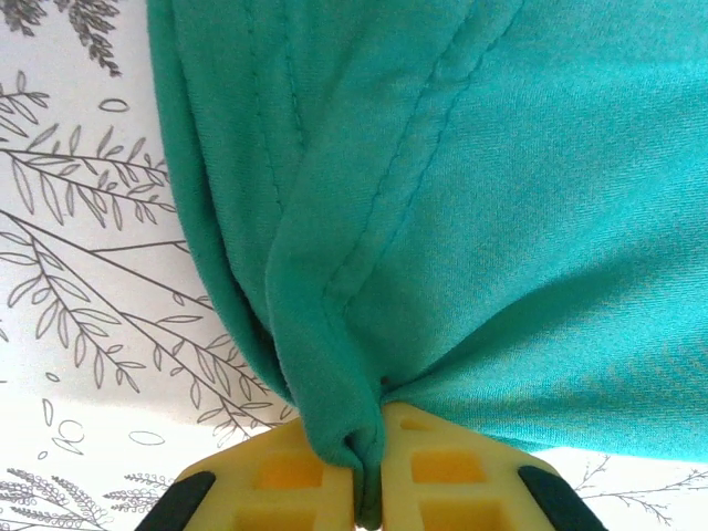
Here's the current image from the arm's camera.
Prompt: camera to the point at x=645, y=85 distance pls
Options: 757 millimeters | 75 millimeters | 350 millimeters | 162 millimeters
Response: 75 millimeters

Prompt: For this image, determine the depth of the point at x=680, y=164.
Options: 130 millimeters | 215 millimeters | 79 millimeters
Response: 79 millimeters

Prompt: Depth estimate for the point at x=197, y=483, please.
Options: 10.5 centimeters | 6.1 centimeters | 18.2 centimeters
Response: 6.1 centimeters

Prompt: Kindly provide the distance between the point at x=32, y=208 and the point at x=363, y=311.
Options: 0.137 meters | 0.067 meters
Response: 0.067 meters

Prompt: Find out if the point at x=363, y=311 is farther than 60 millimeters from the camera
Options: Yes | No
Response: Yes

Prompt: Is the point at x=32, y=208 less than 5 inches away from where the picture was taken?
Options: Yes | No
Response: Yes

